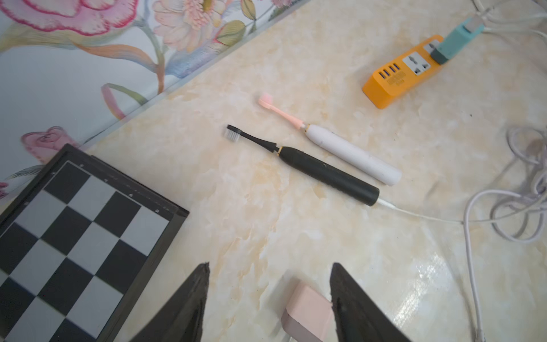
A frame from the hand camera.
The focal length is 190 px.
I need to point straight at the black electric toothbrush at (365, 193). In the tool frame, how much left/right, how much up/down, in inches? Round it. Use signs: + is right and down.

[5, 2]

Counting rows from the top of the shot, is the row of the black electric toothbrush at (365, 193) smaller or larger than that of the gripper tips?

smaller

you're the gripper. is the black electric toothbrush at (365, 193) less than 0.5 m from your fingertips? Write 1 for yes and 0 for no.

1

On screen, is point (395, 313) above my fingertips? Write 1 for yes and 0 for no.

0

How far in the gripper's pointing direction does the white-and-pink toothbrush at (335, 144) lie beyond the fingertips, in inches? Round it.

7

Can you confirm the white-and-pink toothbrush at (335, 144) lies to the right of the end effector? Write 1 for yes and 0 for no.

1

